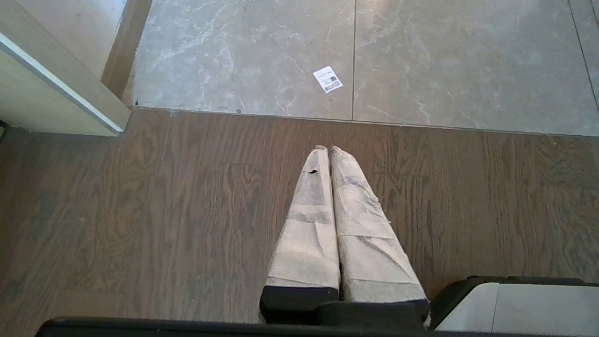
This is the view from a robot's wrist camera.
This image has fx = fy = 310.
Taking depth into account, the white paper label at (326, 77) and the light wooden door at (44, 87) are 606 mm apart.
